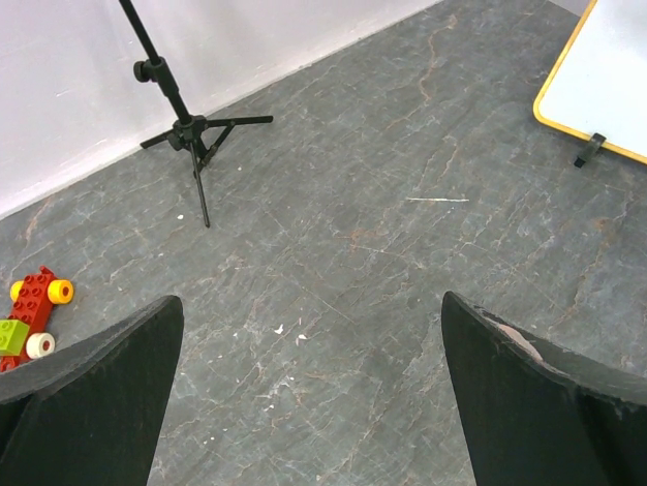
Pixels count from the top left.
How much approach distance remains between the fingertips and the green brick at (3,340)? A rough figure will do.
It's 13 centimeters.

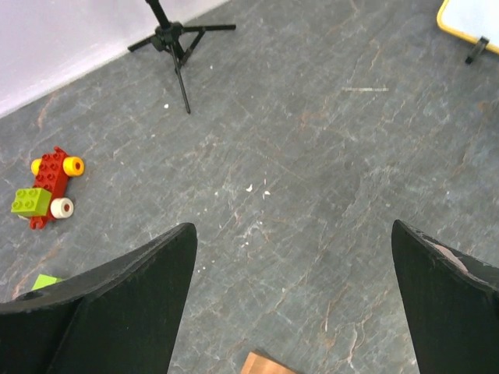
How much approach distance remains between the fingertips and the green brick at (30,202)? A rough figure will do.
It's 17 centimeters.

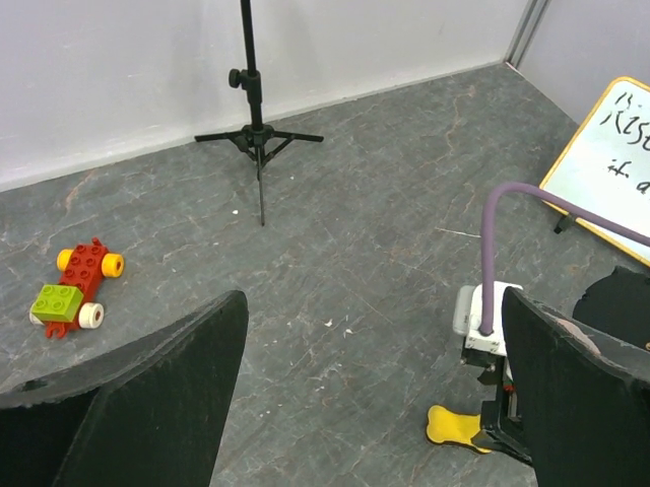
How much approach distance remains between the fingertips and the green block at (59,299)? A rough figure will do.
It's 16 centimeters.

